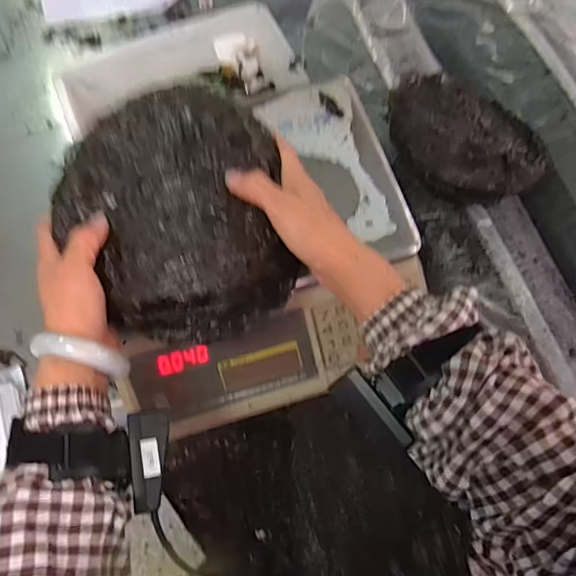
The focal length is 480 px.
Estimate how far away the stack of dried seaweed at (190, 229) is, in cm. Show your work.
Endpoints: (179, 85), (179, 342)
True size ≈ 21.7 cm
Apparent size = 342 - 85 = 257 px
Depth = focal length * true size / apparent size = 480 * 21.7 / 257 = 40.5 cm
